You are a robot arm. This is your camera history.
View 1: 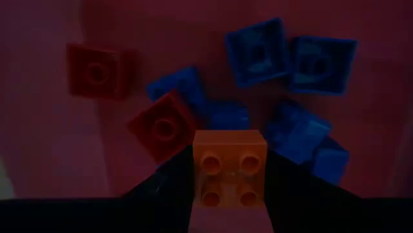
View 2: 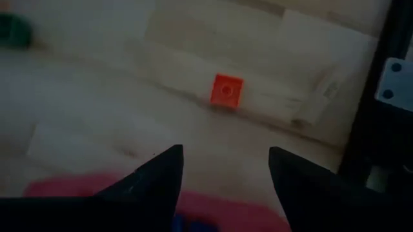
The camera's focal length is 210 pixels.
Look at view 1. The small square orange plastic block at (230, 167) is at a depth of 0.09 meters.
